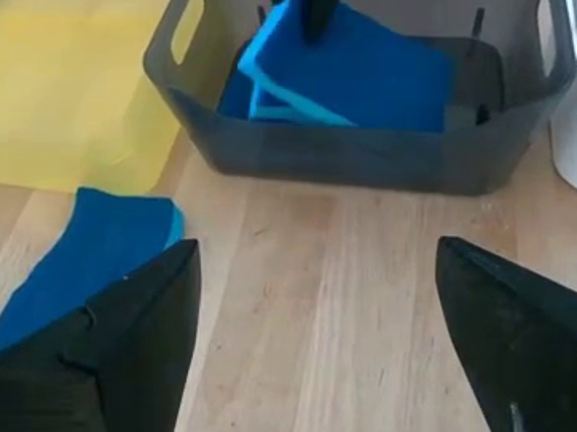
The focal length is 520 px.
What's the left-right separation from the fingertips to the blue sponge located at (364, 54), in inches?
1.4 in right, roughly.

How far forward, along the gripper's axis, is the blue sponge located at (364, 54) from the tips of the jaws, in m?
About 0.160 m along the axis.

